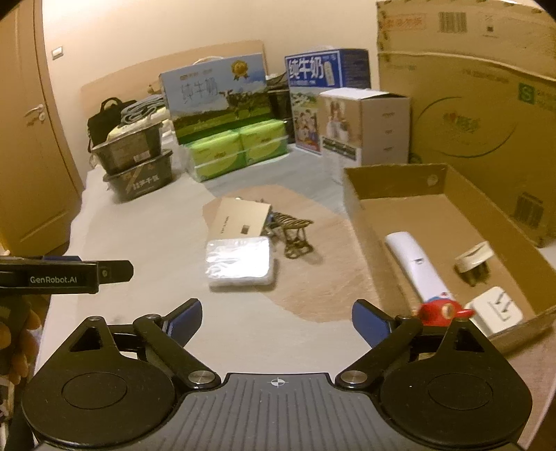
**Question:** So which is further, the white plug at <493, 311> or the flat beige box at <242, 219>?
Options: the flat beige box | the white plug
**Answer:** the flat beige box

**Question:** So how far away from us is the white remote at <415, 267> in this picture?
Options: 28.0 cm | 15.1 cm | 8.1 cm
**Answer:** 28.0 cm

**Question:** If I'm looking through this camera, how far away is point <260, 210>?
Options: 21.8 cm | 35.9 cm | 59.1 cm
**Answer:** 35.9 cm

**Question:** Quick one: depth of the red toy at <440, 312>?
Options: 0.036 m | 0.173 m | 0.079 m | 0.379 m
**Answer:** 0.173 m

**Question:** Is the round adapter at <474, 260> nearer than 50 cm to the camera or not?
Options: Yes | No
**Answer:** Yes

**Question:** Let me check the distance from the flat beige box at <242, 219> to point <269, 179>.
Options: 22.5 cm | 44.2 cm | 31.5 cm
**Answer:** 22.5 cm

